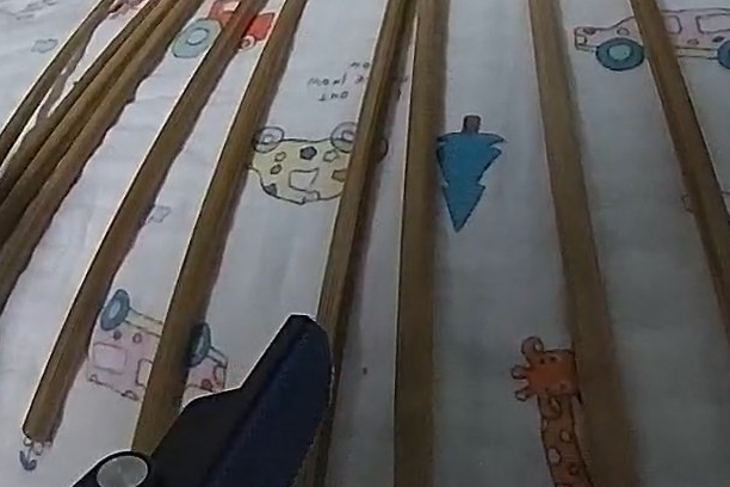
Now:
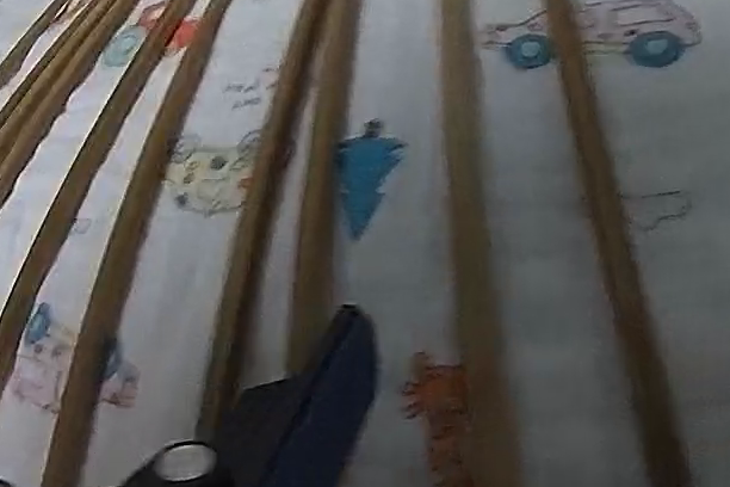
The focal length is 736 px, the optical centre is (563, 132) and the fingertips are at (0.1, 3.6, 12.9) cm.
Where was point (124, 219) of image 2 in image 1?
[210, 207]
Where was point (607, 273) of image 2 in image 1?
[711, 263]
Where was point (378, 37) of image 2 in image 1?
[468, 36]
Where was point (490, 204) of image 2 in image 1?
[592, 198]
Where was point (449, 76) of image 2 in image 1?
[542, 76]
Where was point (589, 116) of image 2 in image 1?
[684, 117]
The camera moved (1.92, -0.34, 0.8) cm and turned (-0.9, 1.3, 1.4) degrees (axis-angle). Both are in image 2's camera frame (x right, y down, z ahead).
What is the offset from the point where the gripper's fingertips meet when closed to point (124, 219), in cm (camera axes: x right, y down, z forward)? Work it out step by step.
In image 1: (210, 207)
Lens distortion: too large to triangulate
Estimated depth ≈ 17.4 cm
Right of the camera ≈ -12.0 cm
Down from the camera ≈ 2.4 cm
Offset = (right, down, depth) - fingertips = (-12.0, 2.4, 17.4) - (0.1, 3.6, 12.9) = (-12.1, -1.2, 4.5) cm
Would closing now pinch that exact spot? no
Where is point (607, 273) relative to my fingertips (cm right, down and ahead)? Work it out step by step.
In image 1: (711, 263)
Lens distortion: small
Without the rotation = (711, 263) rotated by (0.9, -1.3, -1.4) degrees = (696, 247)
Disparity in x = 696 - 607 = 89 px
Pixels from centre = 696 - 563 = 133 px
Depth = (focal length * move right - pixels from centre * move ahead) / disparity = (736 * 1.92 - 133 * 0.8) / 89 = (1413.12 - 106.4) / 89 = 1306.72 / 89 = 14.7 cm
Right of the camera = (x - centre x) * depth / focal length = (607 - 563) * 14.7 / 736 = 0.9 cm
Down from the camera = (y - centre y) * depth / focal length = (273 - 132) * 14.7 / 736 = 2.8 cm
Offset = (right, down, depth) - fingertips = (0.9, 2.8, 14.7) - (0.1, 3.6, 12.9) = (0.8, -0.8, 1.8) cm
Would closing now pinch that exact spot? no
